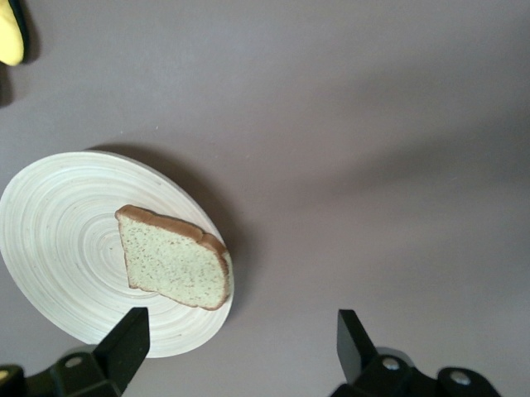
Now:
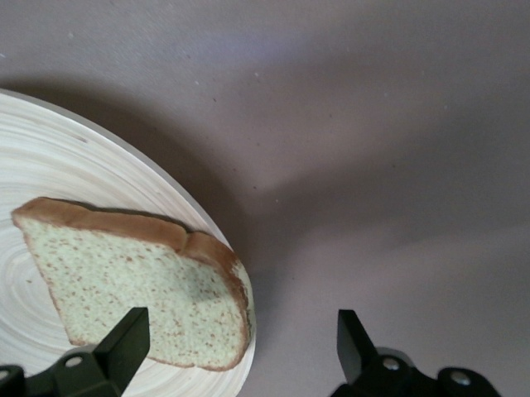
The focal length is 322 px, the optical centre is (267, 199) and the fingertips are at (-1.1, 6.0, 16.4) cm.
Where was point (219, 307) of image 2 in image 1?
[214, 272]
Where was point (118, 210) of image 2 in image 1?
[169, 217]
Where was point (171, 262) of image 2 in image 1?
[193, 247]
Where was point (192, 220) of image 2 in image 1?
[206, 227]
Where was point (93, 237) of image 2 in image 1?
[156, 230]
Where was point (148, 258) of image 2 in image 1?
[182, 244]
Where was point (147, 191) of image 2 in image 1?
[185, 210]
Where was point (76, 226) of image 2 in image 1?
[148, 223]
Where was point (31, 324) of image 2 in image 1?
[106, 274]
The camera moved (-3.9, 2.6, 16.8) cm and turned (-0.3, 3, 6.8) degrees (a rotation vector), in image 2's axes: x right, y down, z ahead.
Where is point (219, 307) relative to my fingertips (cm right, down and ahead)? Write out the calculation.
Same point in image 1: (214, 272)
Lens distortion: small
Without the rotation = (214, 272) rotated by (0.3, -3, -6.8) degrees = (206, 278)
Parallax in y = 278 - 307 = -29 px
Pixels from centre = 278 - 199 = 79 px
Depth = (focal length * move down - pixels from centre * move ahead) / parallax = (322 * 2.6 - 79 * 16.8) / (-29) = (837.2 - 1327.2) / (-29) = -490 / (-29) = 16.9 cm
Right of the camera = (x - centre x) * depth / focal length = (219 - 267) * 16.9 / 322 = -2.5 cm
Down from the camera = (y - centre y) * depth / focal length = (307 - 199) * 16.9 / 322 = 5.7 cm
Offset = (right, down, depth) - fingertips = (-2.5, 5.7, 16.9) - (-1.1, 6.0, 16.4) = (-1.4, -0.3, 0.5) cm
If I closed now, would that point be between the fingertips? maybe
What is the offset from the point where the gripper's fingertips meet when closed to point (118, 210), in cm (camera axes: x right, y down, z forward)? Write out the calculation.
Same point in image 1: (169, 217)
Lens distortion: small
Without the rotation = (169, 217) rotated by (0.3, -3, -6.8) degrees = (153, 228)
Parallax in x = 153 - 118 = 35 px
Pixels from centre = 153 - 267 = -114 px
Depth = (focal length * move right - pixels from centre * move ahead) / parallax = (322 * (-3.9) - (-114) * 16.8) / 35 = (-1255.8 - (-1915.2)) / 35 = 659.4 / 35 = 18.8 cm
Right of the camera = (x - centre x) * depth / focal length = (118 - 267) * 18.8 / 322 = -8.7 cm
Down from the camera = (y - centre y) * depth / focal length = (210 - 199) * 18.8 / 322 = 0.6 cm
Offset = (right, down, depth) - fingertips = (-8.7, 0.6, 18.8) - (-1.1, 6.0, 16.4) = (-7.6, -5.4, 2.4) cm
If I closed now, would that point be between the fingertips? no
